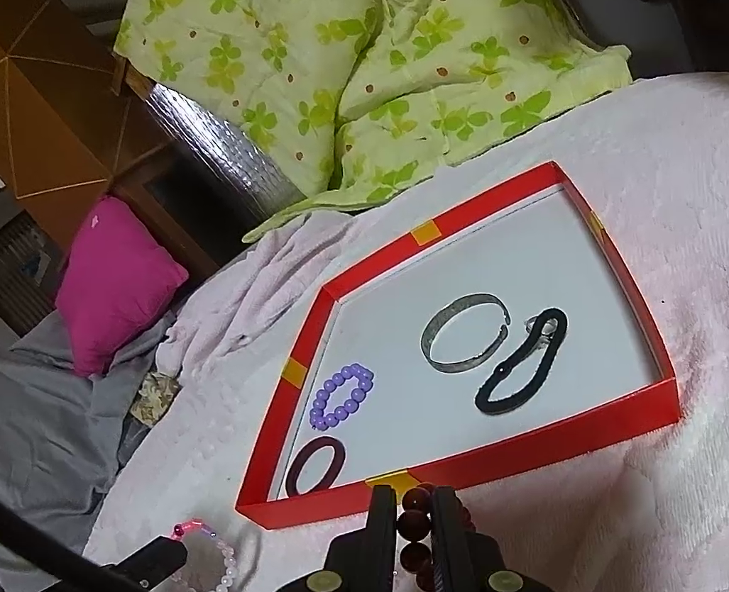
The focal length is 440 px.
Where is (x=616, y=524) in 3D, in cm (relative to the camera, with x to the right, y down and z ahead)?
(9.7, 8.4, 13.0)

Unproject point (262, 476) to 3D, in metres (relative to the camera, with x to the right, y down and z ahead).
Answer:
(-0.074, 0.124, 0.283)

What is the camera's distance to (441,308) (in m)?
0.317

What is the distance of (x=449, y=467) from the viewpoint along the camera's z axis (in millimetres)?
182

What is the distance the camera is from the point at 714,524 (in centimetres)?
10.2

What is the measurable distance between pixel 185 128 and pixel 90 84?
1.226ft

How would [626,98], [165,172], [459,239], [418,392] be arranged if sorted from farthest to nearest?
[165,172] → [626,98] → [459,239] → [418,392]

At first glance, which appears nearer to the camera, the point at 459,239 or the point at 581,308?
the point at 581,308

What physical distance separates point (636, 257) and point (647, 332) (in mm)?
85

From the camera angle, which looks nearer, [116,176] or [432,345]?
[432,345]

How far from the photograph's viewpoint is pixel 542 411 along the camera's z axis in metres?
0.195

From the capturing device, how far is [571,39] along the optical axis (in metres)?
0.677

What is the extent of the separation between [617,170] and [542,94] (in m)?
0.312

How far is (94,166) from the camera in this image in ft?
3.120

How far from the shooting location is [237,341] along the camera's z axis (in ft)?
2.399

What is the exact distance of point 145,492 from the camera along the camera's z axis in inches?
19.45

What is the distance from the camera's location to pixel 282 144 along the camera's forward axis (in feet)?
3.161

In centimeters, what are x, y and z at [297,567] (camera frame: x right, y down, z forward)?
(-4.4, 16.0, 22.4)

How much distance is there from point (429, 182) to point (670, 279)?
47.7cm

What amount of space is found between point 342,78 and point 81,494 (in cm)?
99.6

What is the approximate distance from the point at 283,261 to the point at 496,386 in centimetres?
49.7

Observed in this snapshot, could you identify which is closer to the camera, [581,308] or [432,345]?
[581,308]

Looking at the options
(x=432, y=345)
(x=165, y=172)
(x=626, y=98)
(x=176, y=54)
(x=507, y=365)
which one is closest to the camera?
(x=507, y=365)
